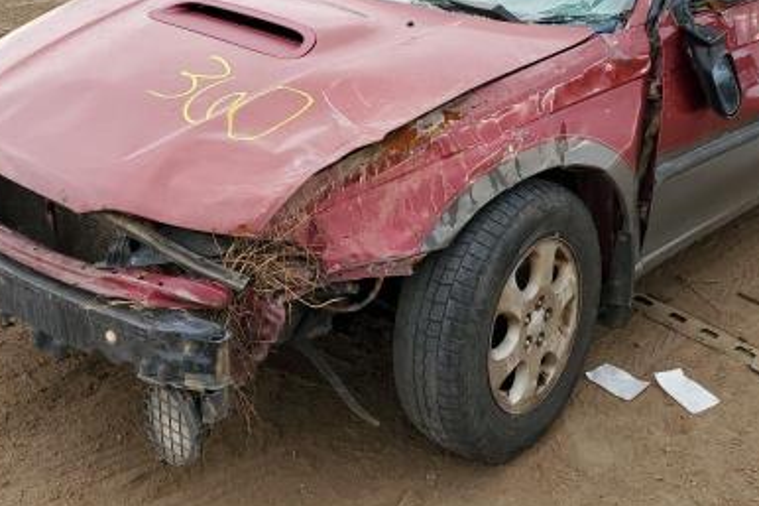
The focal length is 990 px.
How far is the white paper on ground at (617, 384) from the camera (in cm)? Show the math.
Edges: (590, 369), (641, 394)
Physical size ≈ 18.2 cm
Apparent size = sqrt((641 - 590)^2 + (394 - 369)^2) = 57 px
Distance = focal length * physical size / apparent size = 990 * 18.2 / 57 = 316.1 cm
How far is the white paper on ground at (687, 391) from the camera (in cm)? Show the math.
Edges: (659, 371), (709, 410)
Physical size ≈ 20.3 cm
Apparent size = sqrt((709 - 659)^2 + (410 - 371)^2) = 63 px
Distance = focal length * physical size / apparent size = 990 * 20.3 / 63 = 319.0 cm
